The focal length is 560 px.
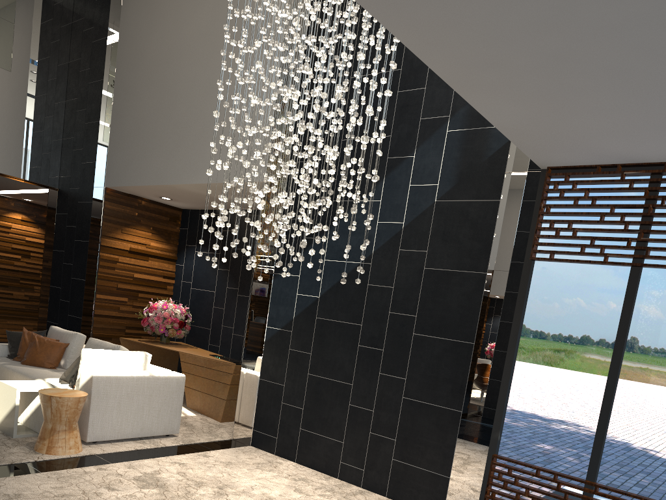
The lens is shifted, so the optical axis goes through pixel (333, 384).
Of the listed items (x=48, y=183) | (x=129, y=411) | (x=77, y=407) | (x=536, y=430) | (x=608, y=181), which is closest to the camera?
(x=608, y=181)

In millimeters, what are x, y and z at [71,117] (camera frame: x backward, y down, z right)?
(-8388, -3995, -3906)

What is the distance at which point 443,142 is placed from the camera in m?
4.63

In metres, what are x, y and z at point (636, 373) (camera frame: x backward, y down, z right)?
(-3.76, -0.08, 2.03)

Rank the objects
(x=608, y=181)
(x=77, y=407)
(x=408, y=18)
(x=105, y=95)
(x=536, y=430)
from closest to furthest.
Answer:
1. (x=408, y=18)
2. (x=608, y=181)
3. (x=536, y=430)
4. (x=77, y=407)
5. (x=105, y=95)

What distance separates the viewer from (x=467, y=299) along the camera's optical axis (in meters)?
4.51

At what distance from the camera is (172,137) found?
22.5 feet

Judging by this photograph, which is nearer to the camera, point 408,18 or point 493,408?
point 408,18

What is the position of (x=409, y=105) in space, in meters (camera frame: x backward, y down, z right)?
(-4.82, -2.40, 0.66)

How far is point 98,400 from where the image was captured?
5181 mm

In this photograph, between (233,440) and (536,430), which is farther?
(233,440)

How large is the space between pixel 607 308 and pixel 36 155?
824 centimetres

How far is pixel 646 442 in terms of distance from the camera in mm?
3726

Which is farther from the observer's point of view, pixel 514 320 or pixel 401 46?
pixel 401 46

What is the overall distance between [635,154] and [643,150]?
9cm

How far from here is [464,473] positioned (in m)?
4.54

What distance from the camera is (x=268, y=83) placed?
405cm

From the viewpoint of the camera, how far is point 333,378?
5.35 meters

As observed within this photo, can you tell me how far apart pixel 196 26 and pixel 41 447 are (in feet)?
16.8

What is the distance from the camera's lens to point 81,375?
522cm

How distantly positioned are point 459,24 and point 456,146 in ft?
7.64

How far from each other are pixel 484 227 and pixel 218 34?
13.6 ft

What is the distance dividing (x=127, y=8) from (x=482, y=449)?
7.40m
